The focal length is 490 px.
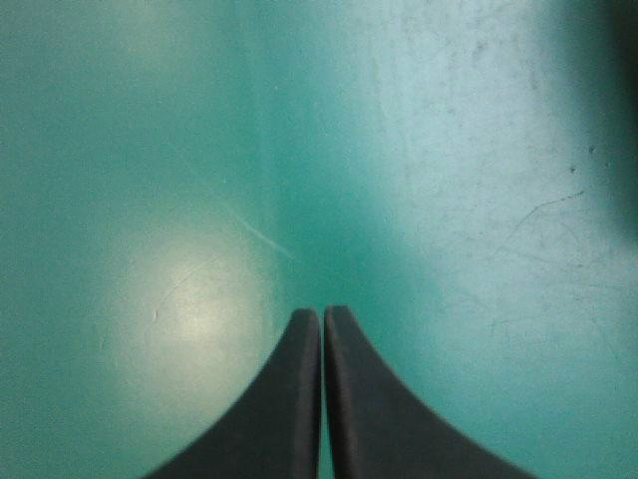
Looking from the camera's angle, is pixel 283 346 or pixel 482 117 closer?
pixel 283 346

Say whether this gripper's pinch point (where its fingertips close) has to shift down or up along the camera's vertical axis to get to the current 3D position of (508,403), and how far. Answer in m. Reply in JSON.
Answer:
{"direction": "down", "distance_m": 0.070}

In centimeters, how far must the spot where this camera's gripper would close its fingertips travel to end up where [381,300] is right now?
15.8

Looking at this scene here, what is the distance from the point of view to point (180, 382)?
11.07 inches

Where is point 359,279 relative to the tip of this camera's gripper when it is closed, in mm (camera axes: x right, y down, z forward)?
(23, 5, 154)

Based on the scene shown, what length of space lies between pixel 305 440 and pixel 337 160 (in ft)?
0.711

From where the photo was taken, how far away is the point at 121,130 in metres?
0.284

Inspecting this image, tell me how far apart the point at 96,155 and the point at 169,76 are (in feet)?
0.204

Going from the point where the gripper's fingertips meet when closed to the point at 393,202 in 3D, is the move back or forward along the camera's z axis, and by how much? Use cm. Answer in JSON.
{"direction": "forward", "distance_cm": 15.2}

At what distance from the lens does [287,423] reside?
71 millimetres

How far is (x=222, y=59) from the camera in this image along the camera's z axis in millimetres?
278

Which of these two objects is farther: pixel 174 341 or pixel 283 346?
pixel 174 341

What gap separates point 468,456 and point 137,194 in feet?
0.842

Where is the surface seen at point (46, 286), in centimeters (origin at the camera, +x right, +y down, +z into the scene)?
(-15.6, 4.2, 28.8)

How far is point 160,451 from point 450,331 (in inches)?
6.92

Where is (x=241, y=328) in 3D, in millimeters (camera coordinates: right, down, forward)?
(-41, 64, 278)

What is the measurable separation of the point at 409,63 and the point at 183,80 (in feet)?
0.414

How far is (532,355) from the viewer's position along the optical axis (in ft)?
0.873

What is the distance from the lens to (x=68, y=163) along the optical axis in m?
0.287

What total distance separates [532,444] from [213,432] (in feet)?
0.829

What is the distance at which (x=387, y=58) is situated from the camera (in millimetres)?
270

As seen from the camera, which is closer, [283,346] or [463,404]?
[283,346]

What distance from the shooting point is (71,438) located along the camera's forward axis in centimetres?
28.7

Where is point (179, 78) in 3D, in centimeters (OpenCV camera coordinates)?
(-7.7, -7.7, 28.1)

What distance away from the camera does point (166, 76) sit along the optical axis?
0.281 m
